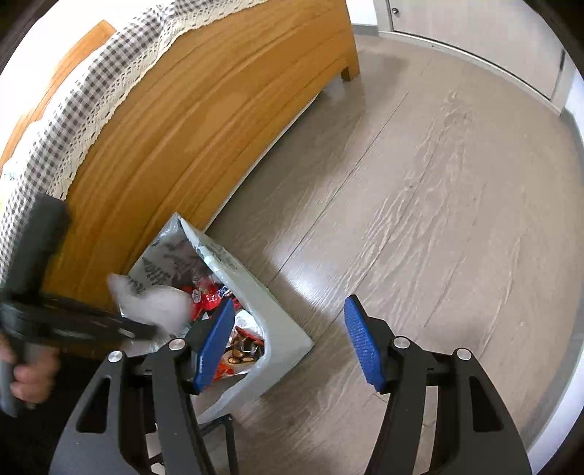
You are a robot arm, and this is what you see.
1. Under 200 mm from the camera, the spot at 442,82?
no
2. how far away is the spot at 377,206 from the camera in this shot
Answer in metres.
Close to 0.442 m.
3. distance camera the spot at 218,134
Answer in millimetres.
Maybe 382 mm.
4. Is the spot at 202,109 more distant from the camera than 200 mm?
yes
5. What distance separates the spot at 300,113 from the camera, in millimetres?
566 mm from the camera.
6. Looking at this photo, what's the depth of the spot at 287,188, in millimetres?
It's roughly 524 mm from the lens.
